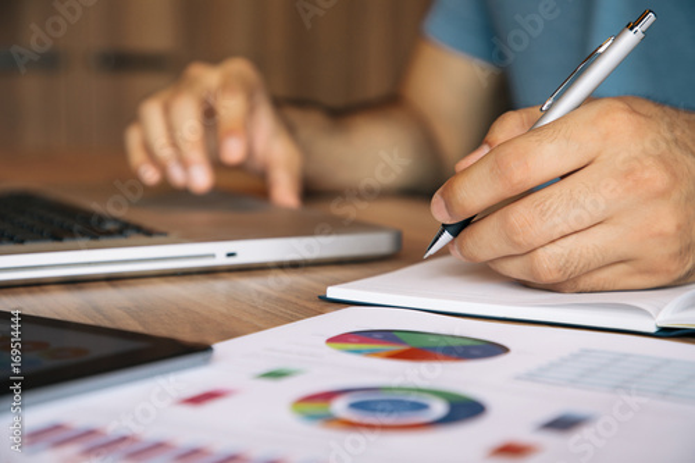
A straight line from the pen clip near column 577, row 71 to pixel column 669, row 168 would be 5.4 cm long.
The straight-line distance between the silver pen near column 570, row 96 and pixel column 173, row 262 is 17.9 cm.
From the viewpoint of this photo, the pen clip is 52.5 cm away.
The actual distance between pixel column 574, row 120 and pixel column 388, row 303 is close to 9.9 cm.
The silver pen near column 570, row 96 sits 51.1 cm from the camera.
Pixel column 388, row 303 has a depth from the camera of 49.4 cm.
